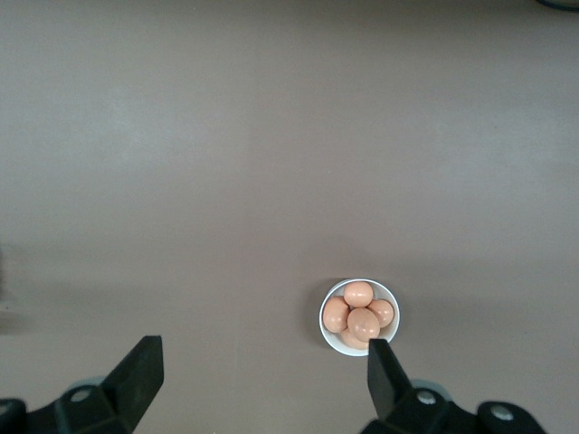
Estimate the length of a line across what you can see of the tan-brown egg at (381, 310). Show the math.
Actual span ≈ 4.0 cm
Endpoints: (374, 299), (390, 322)
Apparent span = √((390 - 374)² + (322 - 299)²) = 28 px
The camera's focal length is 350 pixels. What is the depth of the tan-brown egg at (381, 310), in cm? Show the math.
Depth = focal length · actual span / apparent span = 350 · 4.0 / 28 = 50.0 cm
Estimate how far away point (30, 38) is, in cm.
50.4
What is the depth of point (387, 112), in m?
0.53
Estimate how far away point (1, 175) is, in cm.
52.6
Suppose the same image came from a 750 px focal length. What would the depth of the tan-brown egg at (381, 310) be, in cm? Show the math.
Depth = focal length · actual span / apparent span = 750 · 4.0 / 28 = 107.1 cm
